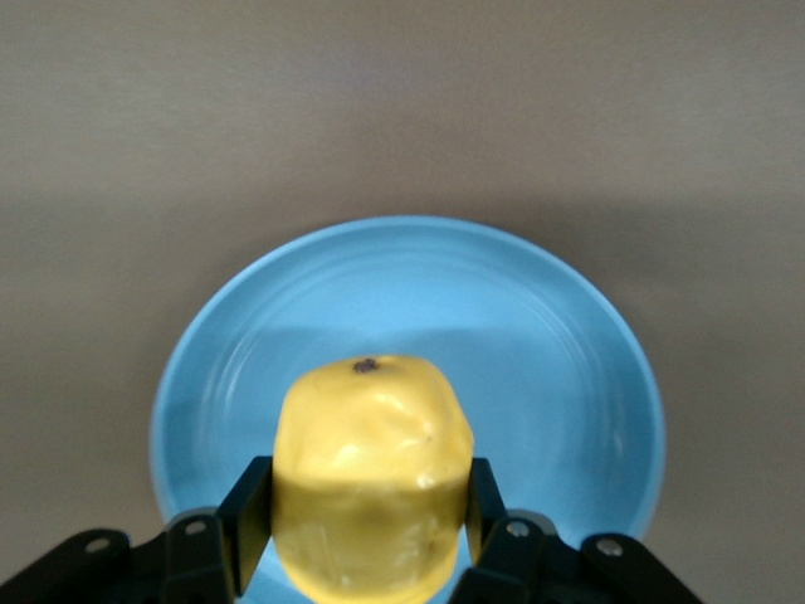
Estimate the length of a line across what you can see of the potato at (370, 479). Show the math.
Physical span ≈ 5.7 cm
Edges: (273, 476), (468, 483)
Span in pixels = sqrt((468 - 273)^2 + (483 - 476)^2) = 195 px
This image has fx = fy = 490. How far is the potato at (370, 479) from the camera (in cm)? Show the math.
Depth = focal length * physical span / span in pixels = 490 * 5.7 / 195 = 14.3 cm
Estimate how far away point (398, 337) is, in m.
0.201
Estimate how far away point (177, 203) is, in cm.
19.5
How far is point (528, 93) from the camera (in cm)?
18.4
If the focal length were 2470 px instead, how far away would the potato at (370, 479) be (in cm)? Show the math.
Depth = focal length * physical span / span in pixels = 2470 * 5.7 / 195 = 72.2 cm
